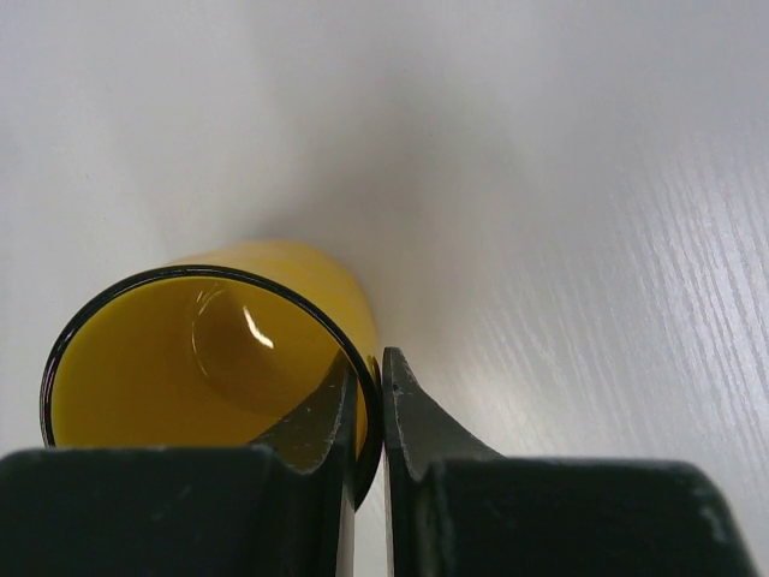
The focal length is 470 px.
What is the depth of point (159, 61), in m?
0.210
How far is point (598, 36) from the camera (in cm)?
15.5
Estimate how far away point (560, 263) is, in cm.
17.2
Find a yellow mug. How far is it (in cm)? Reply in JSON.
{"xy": [201, 349], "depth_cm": 17.9}
